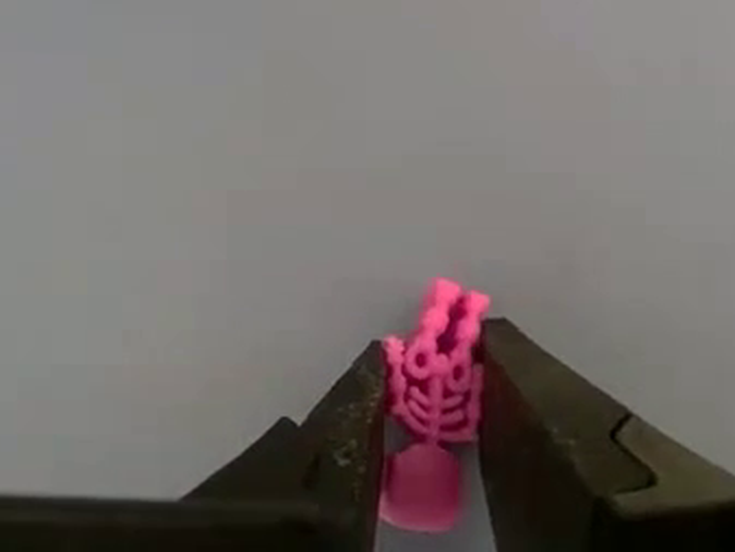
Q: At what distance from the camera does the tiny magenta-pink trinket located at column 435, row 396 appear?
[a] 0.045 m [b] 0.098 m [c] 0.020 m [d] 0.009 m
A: [b] 0.098 m
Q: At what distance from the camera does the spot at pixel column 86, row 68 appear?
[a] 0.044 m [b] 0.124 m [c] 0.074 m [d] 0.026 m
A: [b] 0.124 m
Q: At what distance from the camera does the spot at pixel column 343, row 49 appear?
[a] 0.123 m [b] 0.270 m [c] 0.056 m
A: [a] 0.123 m
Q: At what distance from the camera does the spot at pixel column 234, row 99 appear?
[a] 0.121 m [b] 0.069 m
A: [a] 0.121 m
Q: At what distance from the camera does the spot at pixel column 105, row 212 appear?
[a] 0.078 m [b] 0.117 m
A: [b] 0.117 m
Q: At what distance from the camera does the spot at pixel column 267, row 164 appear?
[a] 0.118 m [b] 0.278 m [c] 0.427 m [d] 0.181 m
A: [a] 0.118 m
